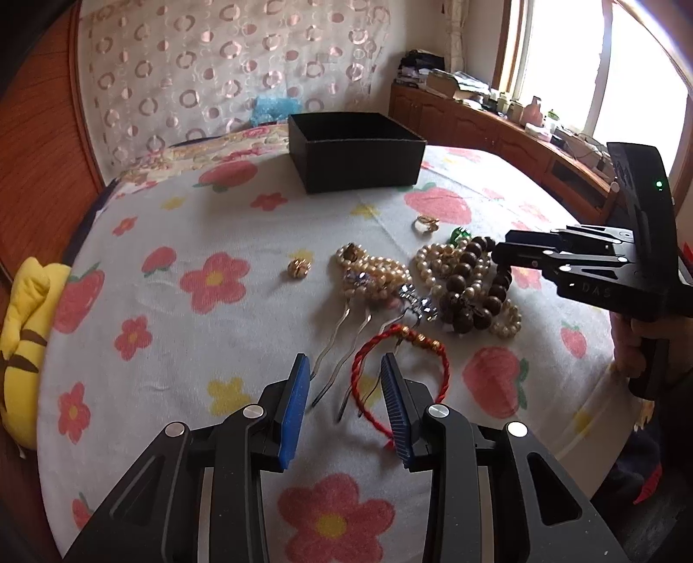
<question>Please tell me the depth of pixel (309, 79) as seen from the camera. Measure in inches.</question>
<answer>About 59.3 inches.</answer>
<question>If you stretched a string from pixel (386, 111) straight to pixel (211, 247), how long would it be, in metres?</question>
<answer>About 2.350 metres.</answer>
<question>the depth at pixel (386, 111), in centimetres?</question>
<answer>About 189.8 centimetres.</answer>
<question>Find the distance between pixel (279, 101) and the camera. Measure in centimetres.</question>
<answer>About 155.9 centimetres.</answer>
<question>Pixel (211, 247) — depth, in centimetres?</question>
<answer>About 19.6 centimetres.</answer>
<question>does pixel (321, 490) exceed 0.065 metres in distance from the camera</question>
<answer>Yes.</answer>
